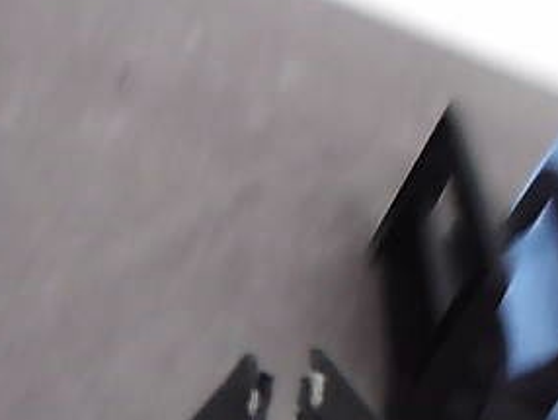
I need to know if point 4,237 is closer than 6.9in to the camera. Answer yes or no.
No.
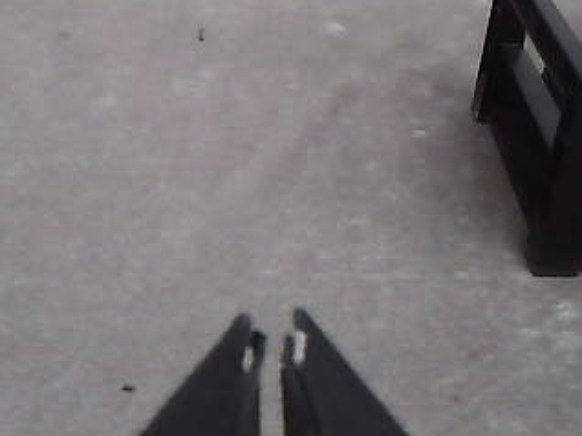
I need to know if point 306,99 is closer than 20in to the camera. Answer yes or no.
Yes.
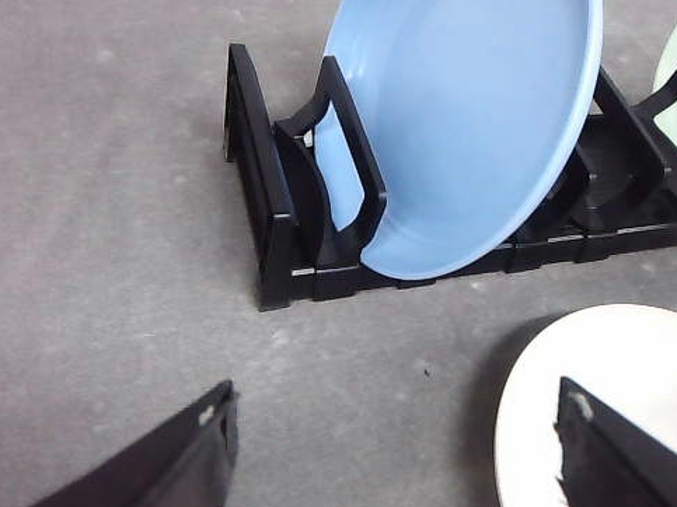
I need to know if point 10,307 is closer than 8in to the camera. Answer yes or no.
No.
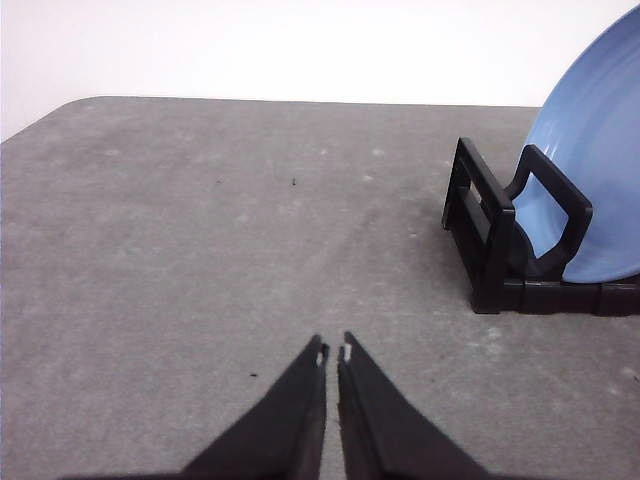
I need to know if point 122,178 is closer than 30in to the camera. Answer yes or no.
Yes.
